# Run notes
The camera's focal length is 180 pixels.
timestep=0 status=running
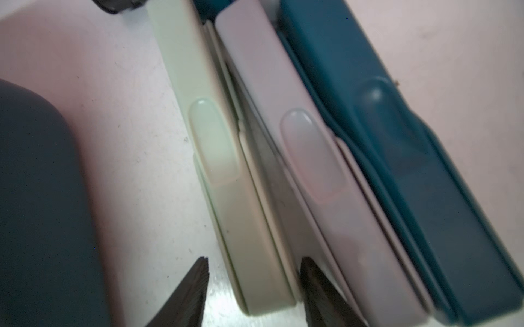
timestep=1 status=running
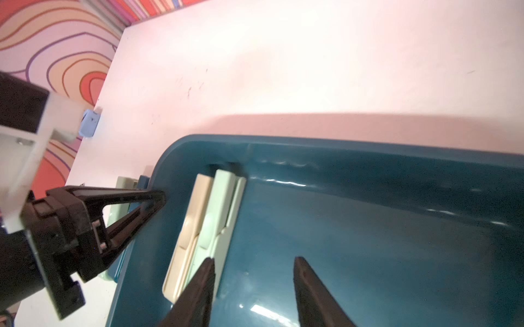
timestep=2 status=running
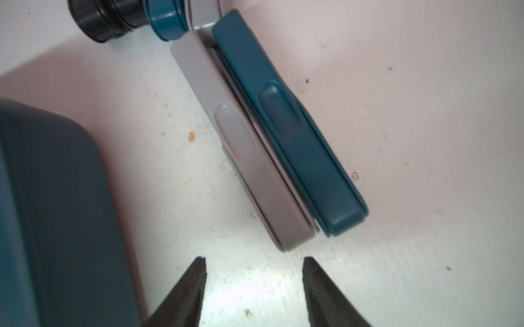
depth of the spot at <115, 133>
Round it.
About 6 inches
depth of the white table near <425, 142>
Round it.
About 5 inches
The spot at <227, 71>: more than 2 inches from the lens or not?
Yes
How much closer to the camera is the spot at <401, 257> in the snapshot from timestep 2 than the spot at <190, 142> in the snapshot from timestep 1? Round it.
3 inches
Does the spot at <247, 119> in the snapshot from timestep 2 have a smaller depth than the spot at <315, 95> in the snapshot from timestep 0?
No
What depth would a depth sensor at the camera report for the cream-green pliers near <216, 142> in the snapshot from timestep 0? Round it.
About 3 inches
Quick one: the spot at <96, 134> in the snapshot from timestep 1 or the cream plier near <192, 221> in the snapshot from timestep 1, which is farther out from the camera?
The spot at <96, 134> in the snapshot from timestep 1
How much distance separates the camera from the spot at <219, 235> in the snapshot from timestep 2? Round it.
About 6 inches
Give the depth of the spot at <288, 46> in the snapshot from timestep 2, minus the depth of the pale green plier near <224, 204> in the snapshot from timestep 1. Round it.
-3 inches
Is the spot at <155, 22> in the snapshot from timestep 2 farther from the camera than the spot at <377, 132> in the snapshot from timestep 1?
No
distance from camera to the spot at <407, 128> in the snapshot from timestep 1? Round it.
About 7 inches
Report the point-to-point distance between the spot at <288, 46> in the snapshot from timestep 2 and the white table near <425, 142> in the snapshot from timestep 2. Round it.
About 4 inches
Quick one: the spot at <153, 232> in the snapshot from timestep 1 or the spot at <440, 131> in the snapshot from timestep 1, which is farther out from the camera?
The spot at <153, 232> in the snapshot from timestep 1
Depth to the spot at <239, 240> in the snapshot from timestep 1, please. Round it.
About 9 inches
